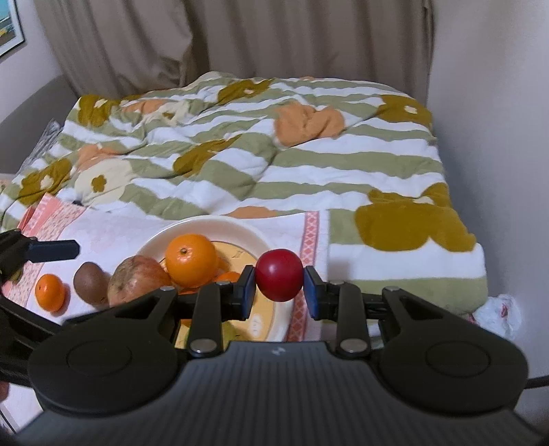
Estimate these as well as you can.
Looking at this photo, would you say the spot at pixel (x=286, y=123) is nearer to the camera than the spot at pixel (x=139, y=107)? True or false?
True.
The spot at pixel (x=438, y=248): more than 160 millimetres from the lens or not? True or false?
True.
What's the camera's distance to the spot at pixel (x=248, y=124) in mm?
Approximately 809 millimetres.
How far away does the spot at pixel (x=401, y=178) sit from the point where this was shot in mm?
Approximately 584 millimetres.
